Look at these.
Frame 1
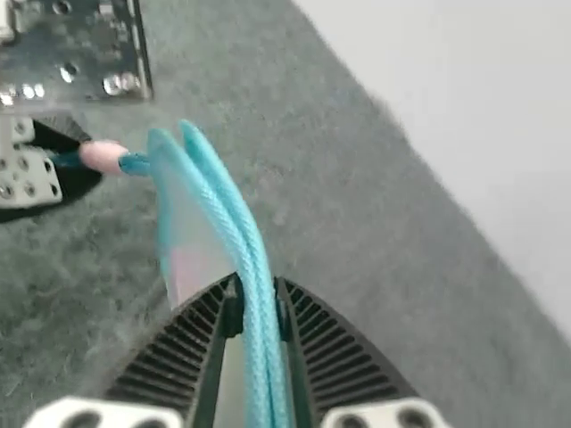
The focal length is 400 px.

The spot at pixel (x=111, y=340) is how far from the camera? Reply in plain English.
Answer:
The spot at pixel (x=111, y=340) sits about 27.2 cm away.
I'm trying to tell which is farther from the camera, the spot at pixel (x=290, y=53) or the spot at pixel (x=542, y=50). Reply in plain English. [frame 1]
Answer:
The spot at pixel (x=290, y=53) lies farther out.
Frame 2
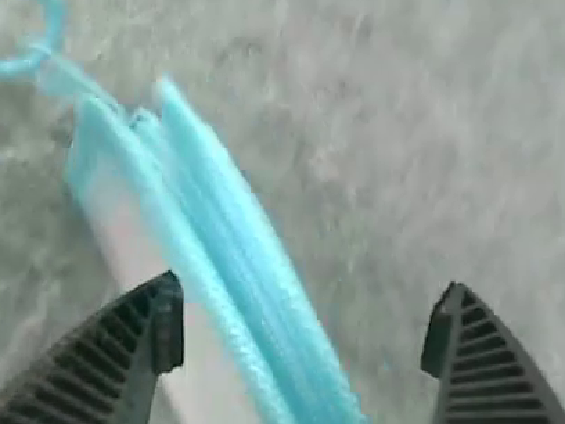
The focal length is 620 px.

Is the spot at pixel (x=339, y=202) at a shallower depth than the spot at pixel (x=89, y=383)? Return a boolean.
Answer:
false
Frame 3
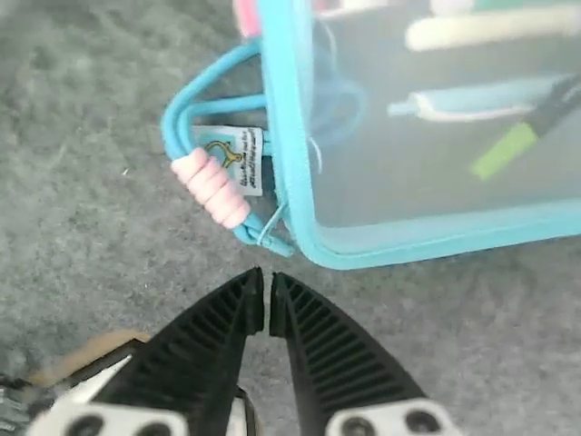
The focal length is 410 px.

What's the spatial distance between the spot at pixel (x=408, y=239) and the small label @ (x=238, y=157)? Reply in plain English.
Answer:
My estimate is 8.3 cm.
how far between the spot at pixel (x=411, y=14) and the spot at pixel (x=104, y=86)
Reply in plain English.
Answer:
It's about 12.6 cm.
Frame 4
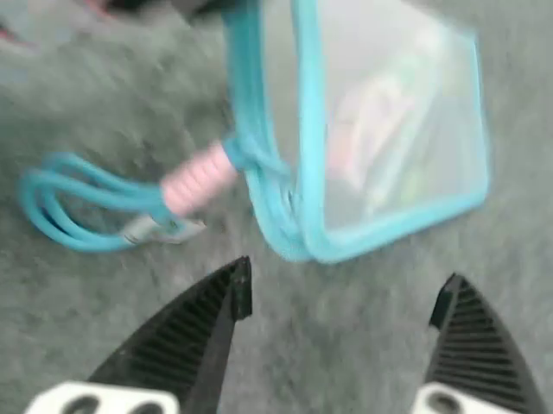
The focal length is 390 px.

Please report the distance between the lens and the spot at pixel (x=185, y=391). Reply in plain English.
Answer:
Looks like 8.0 cm.
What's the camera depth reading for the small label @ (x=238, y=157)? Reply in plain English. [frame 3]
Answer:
Its depth is about 17.7 cm.
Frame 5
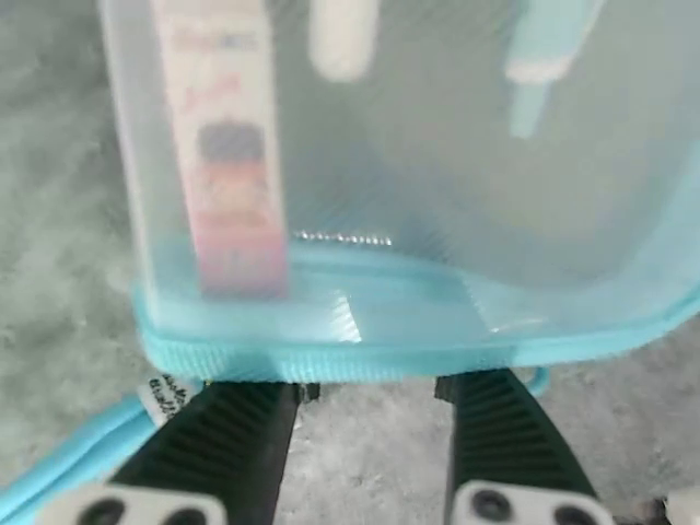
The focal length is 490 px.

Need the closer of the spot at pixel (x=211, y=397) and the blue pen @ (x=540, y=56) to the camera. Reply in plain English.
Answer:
The blue pen @ (x=540, y=56) is closest.
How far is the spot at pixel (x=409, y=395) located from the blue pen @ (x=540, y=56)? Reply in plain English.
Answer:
Close to 9.0 cm.
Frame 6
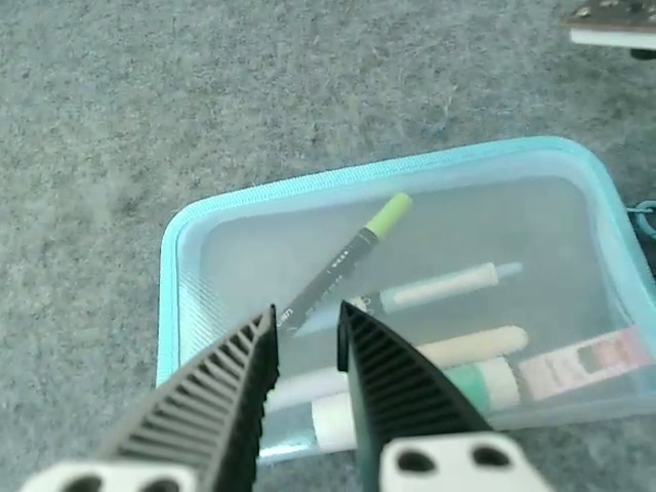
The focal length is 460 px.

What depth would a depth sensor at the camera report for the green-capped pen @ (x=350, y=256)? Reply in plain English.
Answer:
The green-capped pen @ (x=350, y=256) sits about 17.5 cm away.
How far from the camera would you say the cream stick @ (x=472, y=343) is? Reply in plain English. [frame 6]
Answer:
Maybe 15.9 cm.
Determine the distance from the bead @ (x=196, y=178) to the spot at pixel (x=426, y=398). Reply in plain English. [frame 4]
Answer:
About 10.2 cm.
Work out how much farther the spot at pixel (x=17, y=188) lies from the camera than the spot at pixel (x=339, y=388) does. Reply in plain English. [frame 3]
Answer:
Just about 9.2 cm.
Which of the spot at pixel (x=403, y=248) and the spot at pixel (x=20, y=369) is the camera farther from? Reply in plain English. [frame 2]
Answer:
I think the spot at pixel (x=403, y=248).
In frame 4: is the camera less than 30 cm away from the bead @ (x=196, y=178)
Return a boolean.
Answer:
true
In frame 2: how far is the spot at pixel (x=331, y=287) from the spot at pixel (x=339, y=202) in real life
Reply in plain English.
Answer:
They're about 3.2 cm apart.
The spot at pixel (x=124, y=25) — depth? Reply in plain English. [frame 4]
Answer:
21.1 cm or so.
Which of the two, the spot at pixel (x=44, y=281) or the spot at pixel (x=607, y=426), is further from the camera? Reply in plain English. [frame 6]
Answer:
Farther: the spot at pixel (x=44, y=281)
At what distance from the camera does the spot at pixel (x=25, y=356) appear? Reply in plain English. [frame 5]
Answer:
Maybe 11.3 cm.
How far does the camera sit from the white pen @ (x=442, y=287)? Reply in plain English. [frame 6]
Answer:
About 16.7 cm.
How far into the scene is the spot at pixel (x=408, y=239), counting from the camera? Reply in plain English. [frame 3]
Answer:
About 18.3 cm.
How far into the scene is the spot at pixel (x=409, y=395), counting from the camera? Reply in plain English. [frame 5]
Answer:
Approximately 13.7 cm.
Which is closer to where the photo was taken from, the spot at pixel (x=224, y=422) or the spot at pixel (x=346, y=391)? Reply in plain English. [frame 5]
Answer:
Should be the spot at pixel (x=224, y=422).
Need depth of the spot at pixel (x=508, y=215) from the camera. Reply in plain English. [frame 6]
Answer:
Roughly 17.1 cm.
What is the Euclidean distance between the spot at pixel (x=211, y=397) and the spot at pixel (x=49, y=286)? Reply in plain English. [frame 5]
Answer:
Just about 4.2 cm.
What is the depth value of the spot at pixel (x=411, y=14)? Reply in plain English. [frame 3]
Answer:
That's 16.3 cm.
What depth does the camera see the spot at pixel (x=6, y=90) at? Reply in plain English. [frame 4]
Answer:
Somewhere near 18.8 cm.
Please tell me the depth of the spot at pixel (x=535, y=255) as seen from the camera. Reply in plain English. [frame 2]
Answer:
It's about 27.3 cm away.
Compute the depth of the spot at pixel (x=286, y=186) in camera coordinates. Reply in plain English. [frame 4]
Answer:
I'd say 14.1 cm.
